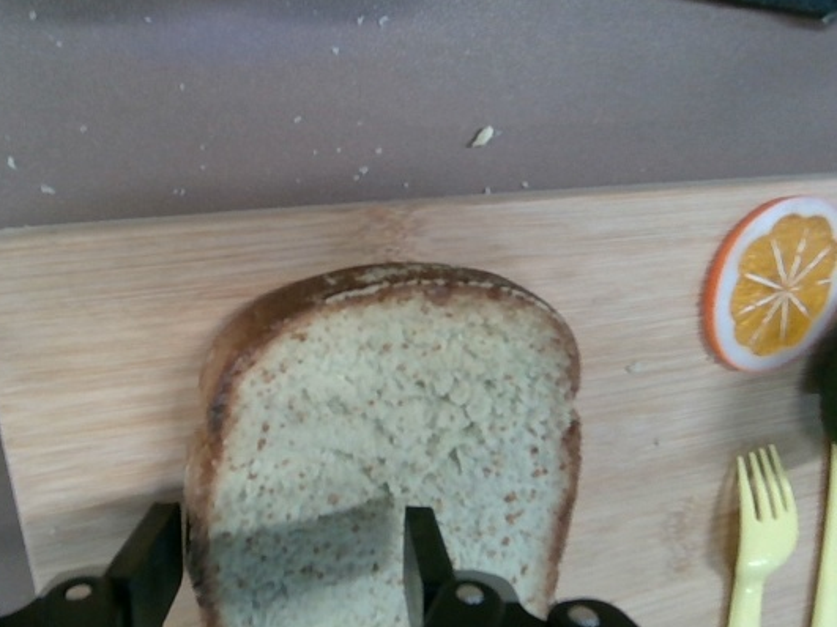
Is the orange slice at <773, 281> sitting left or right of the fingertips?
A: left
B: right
B
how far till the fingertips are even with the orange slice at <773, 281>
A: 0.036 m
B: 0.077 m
A
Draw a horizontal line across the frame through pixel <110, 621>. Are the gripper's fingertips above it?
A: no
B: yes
B
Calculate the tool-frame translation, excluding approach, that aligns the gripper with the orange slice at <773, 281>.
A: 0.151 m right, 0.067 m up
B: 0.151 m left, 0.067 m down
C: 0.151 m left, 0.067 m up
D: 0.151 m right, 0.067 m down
A
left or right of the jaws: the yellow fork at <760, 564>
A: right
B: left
A
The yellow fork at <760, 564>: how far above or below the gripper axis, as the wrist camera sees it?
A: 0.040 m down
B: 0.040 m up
A
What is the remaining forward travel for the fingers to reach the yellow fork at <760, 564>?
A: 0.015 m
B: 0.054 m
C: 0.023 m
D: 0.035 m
B
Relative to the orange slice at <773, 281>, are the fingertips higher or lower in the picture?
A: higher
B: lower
B
